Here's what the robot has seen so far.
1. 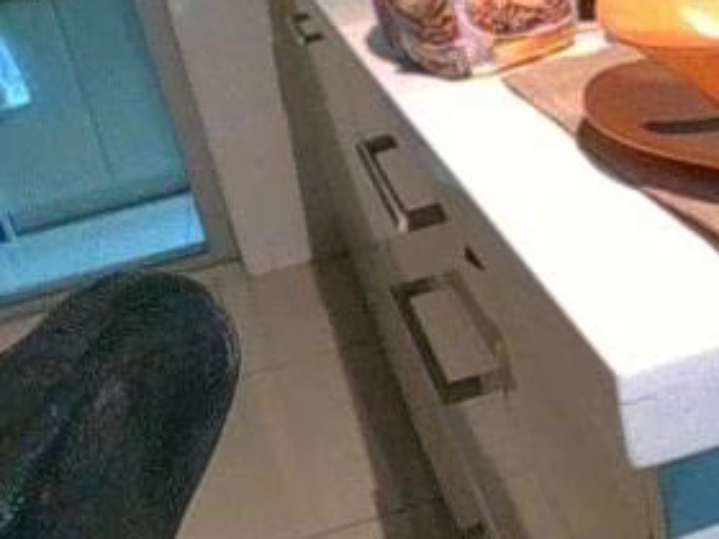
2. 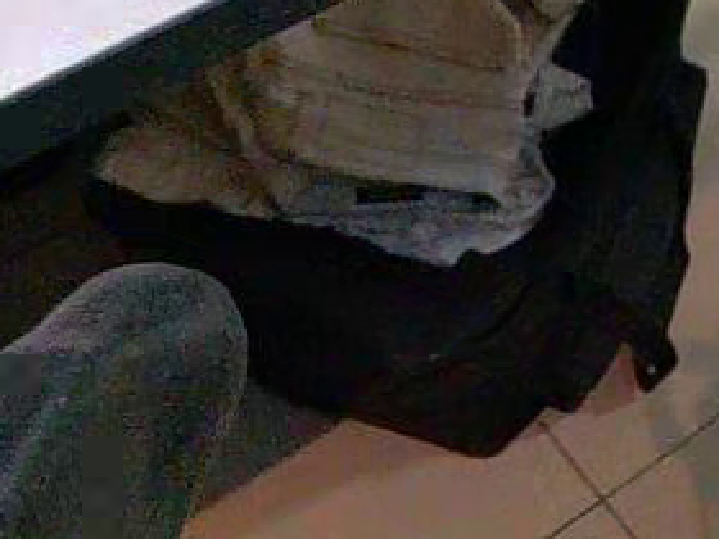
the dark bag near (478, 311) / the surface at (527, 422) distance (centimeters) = 13.1
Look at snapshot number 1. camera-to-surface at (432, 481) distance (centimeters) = 142.6
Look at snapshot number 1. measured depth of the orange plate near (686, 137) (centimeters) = 39.3
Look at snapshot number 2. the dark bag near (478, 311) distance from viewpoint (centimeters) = 80.8
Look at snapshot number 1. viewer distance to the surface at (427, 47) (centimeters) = 60.6
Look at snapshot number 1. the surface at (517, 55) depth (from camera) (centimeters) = 59.0
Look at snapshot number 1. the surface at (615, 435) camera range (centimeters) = 29.8
